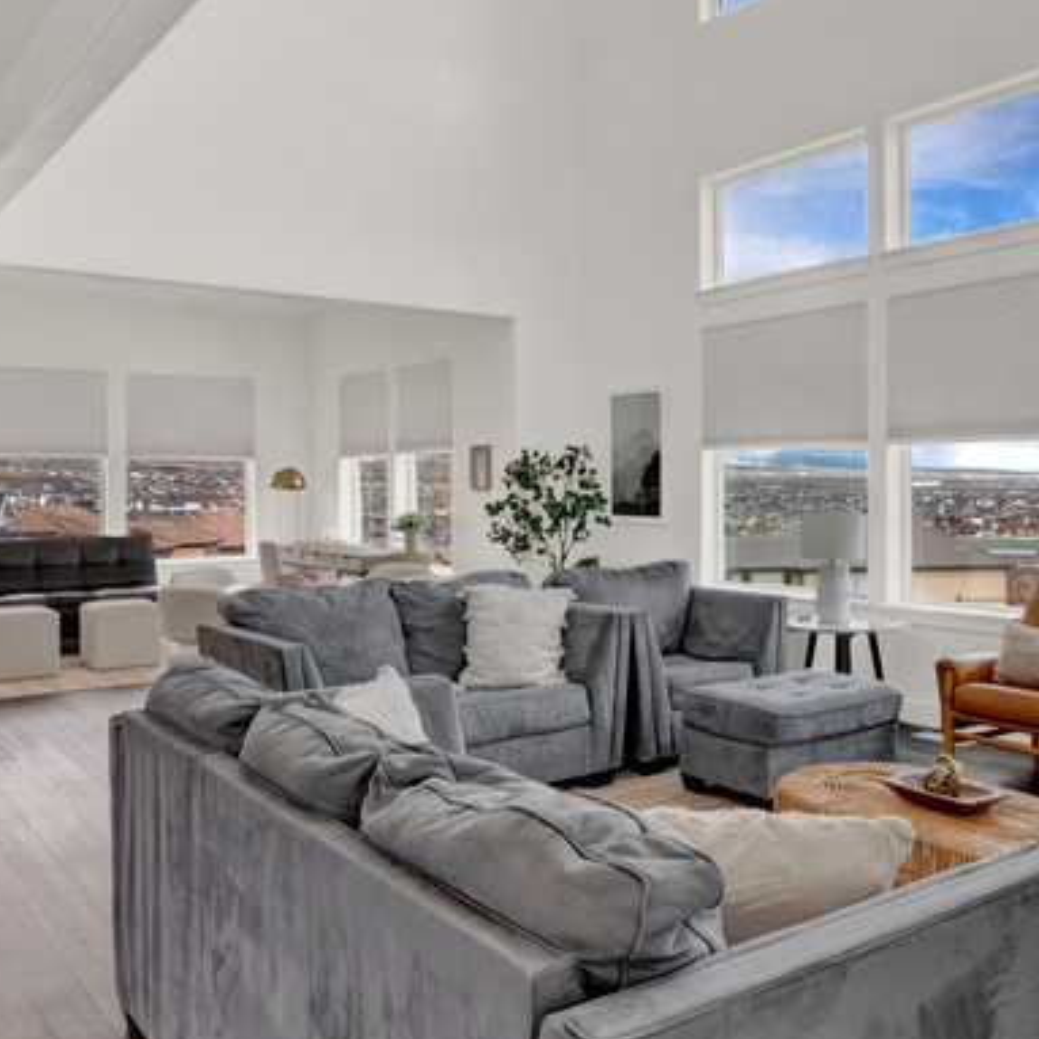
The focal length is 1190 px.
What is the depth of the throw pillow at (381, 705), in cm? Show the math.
Endpoints: (336, 689), (429, 741)
True size ~ 26.2 cm
Apparent size = sqrt((429 - 336)**2 + (741 - 689)**2) = 107 px
Distance from the camera = focal length * true size / apparent size = 1190 * 26.2 / 107 = 291.4 cm
